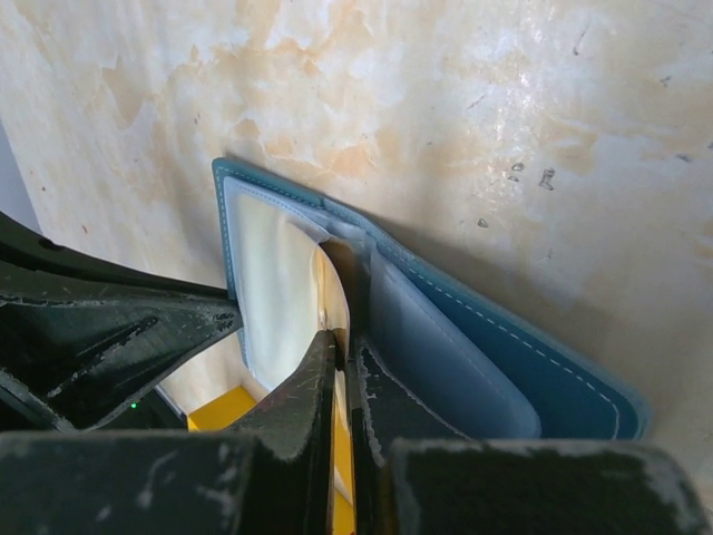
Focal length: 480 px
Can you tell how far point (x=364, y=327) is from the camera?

Approximately 14.1 cm.

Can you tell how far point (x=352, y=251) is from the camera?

Approximately 13.8 cm.

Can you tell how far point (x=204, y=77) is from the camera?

Approximately 17.3 cm.

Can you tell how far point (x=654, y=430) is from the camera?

Approximately 9.9 cm.

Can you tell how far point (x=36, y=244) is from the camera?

Approximately 18.7 cm.

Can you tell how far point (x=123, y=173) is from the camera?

Approximately 27.2 cm.

